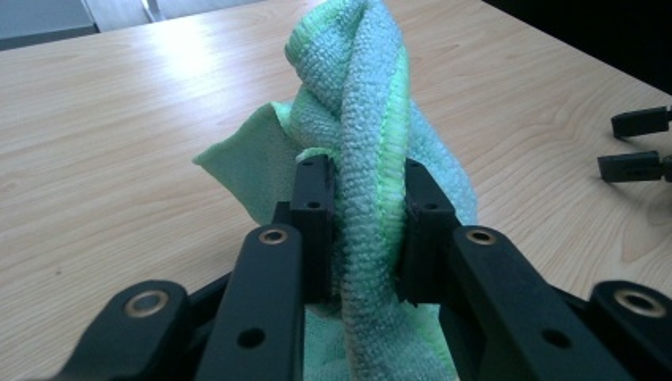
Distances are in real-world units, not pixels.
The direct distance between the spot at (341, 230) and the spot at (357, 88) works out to 3.9 cm.
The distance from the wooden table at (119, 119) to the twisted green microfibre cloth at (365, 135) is 29.6 cm.
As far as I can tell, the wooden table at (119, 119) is 30.4 cm from the camera.
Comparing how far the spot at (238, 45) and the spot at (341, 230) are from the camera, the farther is the spot at (238, 45).
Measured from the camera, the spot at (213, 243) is 23.6 cm away.
